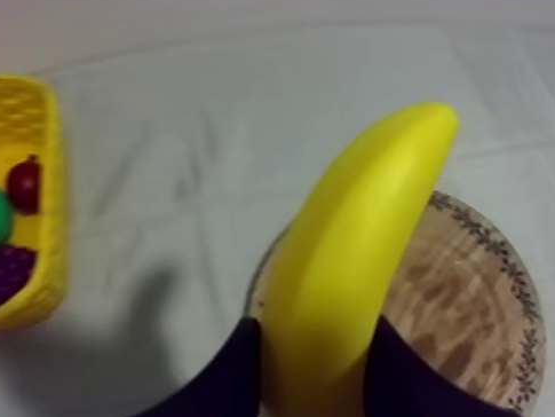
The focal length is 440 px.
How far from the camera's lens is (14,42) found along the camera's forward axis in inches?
20.26

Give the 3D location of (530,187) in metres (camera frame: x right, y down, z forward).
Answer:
(0.320, -0.027, 0.496)

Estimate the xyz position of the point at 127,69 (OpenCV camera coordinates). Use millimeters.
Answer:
(-190, -174, 516)

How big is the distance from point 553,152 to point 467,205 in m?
0.184

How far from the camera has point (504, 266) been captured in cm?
44.6

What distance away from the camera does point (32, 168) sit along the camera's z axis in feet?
1.337

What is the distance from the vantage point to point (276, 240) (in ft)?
1.467

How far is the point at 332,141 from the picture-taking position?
1.634 ft

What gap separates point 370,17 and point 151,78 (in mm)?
310

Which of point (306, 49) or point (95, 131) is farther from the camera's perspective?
point (306, 49)

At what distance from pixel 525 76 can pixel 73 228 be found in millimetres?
644

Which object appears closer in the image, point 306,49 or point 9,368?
point 9,368

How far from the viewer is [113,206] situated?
447 millimetres

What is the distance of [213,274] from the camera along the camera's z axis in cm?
42.9

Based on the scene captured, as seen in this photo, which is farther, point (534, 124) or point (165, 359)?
point (534, 124)

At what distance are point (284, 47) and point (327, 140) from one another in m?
0.147

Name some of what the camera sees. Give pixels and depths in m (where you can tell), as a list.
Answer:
- banana (357, 267)
- round wooden board (476, 325): 0.422 m
- basket (52, 187): 0.329 m
- small red fruit (24, 183): 0.398 m

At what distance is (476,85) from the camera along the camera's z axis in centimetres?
55.4
